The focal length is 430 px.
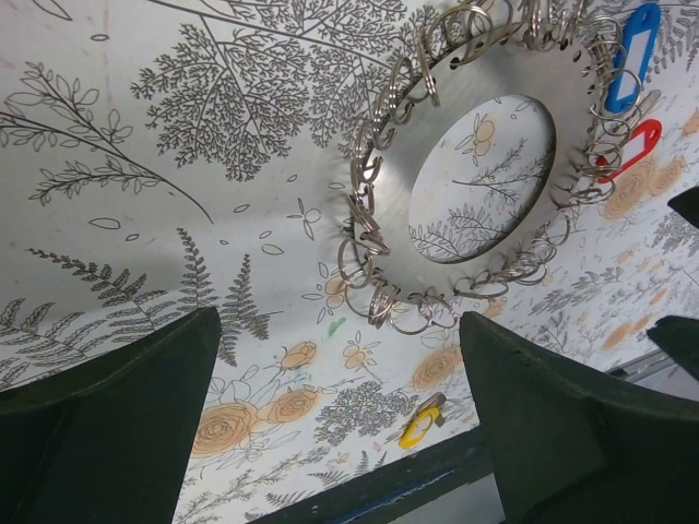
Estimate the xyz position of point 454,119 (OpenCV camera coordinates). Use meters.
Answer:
(0.047, -0.060, 0.175)

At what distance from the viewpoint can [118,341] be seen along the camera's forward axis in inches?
6.33

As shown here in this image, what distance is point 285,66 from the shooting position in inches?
5.23

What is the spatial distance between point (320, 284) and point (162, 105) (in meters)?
0.10

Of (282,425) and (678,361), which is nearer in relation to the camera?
(678,361)

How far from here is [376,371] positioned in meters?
0.26

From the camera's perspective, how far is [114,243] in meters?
0.14

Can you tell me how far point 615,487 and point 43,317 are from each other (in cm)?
16.2

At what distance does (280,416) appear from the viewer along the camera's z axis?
23.7 cm

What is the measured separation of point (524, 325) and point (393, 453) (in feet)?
0.47

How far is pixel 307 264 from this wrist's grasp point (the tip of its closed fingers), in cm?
4.1

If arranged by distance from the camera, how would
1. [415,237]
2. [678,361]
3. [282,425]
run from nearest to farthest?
[678,361] < [415,237] < [282,425]

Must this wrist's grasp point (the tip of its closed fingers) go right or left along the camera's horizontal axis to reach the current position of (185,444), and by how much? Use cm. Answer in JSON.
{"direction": "left", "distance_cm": 4.2}

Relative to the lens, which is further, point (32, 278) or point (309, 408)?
point (309, 408)

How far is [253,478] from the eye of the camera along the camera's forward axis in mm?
262

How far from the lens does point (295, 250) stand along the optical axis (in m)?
0.18

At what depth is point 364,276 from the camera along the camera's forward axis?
20.5 cm

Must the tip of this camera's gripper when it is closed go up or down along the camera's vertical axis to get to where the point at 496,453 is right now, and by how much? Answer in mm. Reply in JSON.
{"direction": "down", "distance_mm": 31}

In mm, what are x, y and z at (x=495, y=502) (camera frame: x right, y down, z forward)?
(218, 334, 599)

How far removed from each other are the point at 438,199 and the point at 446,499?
0.42 metres

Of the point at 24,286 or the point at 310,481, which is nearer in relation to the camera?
the point at 24,286

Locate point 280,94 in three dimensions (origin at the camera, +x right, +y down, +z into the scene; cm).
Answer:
(-1.9, -5.5, 13.7)

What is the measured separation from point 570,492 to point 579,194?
0.21 m

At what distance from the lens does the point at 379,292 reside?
216 millimetres

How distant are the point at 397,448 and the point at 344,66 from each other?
0.947 feet

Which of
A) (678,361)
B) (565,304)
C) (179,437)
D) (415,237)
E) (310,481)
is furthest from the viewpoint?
(565,304)

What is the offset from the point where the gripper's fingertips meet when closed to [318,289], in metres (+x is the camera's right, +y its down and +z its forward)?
(-0.009, -0.007, 0.046)
